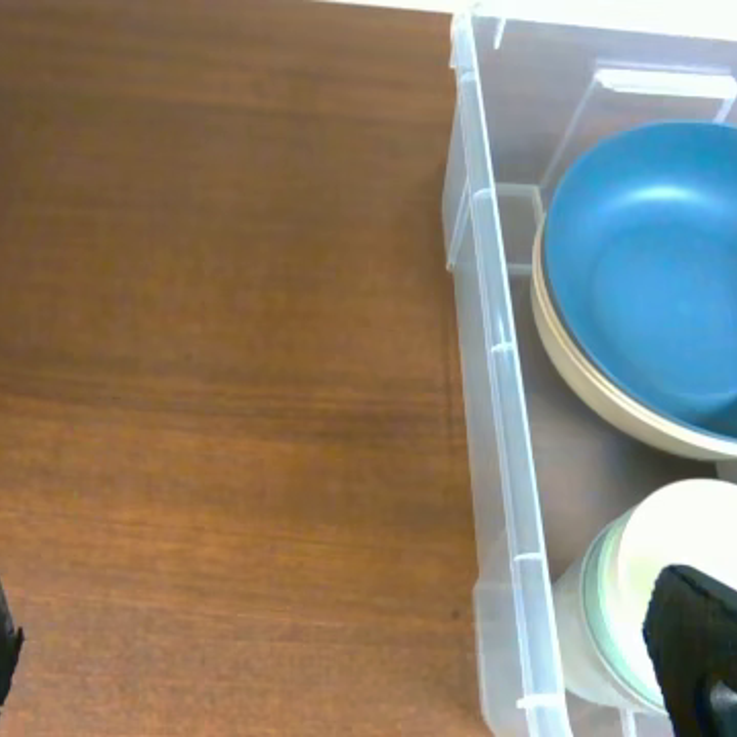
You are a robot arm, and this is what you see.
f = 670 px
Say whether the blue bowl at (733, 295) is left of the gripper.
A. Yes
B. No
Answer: B.
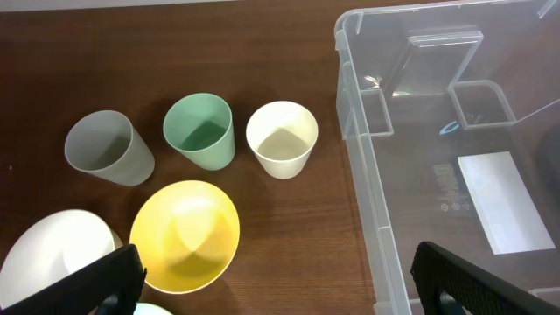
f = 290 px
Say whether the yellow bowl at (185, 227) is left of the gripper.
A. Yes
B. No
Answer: A.
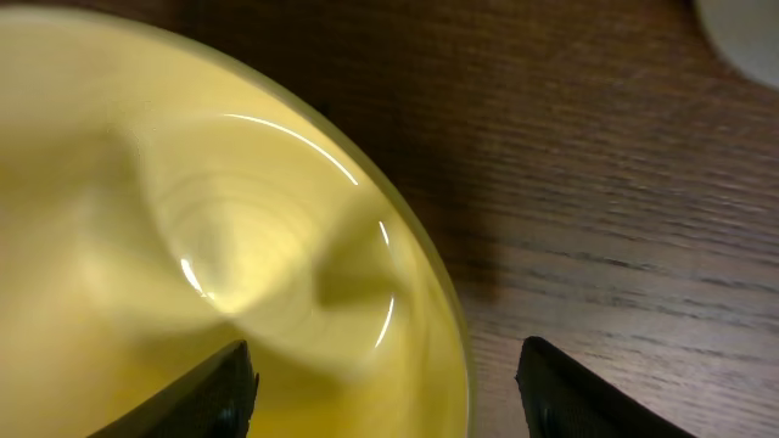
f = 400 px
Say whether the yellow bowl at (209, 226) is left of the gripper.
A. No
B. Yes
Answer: B.
